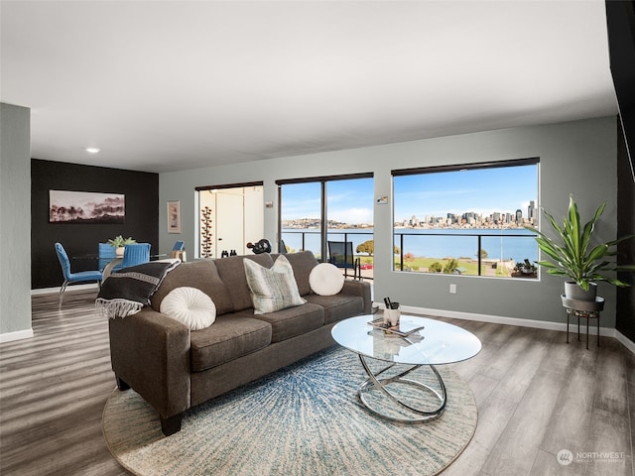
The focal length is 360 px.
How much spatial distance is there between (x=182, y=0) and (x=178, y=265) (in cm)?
185

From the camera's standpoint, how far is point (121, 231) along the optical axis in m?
7.81

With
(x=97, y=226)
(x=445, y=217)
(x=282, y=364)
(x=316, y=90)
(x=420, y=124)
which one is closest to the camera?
(x=282, y=364)

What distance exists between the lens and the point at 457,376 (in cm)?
294

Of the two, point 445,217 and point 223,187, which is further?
point 223,187

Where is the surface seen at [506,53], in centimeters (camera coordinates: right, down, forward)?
(138, -135, 264)

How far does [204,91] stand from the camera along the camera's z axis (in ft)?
11.2

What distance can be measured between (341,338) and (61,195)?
6890mm

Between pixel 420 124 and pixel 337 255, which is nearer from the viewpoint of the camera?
pixel 420 124

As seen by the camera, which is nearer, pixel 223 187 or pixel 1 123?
pixel 1 123

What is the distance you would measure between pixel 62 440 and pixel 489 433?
8.19ft

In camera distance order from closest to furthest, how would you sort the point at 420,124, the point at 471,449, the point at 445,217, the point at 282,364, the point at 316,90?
the point at 471,449, the point at 282,364, the point at 316,90, the point at 420,124, the point at 445,217

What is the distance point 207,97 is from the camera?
140 inches

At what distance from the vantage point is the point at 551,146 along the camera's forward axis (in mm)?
4266

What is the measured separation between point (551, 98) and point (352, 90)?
191 cm

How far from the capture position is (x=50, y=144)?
554cm

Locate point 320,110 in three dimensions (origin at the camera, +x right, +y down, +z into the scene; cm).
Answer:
(4, -139, 392)

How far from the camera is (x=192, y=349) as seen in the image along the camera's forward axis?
2197 mm

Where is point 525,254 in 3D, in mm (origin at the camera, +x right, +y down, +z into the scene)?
(2753, 217, 4773)

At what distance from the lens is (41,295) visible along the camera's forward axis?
647 cm

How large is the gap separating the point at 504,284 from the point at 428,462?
128 inches

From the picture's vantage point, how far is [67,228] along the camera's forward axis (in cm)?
704

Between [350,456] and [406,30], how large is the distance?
2.61 m
